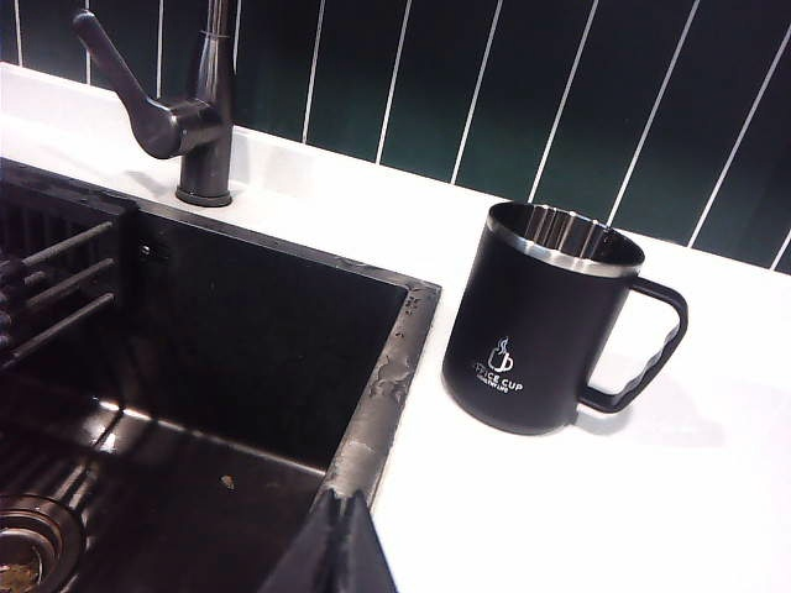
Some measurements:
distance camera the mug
26.9 centimetres

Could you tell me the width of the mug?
10.8 centimetres

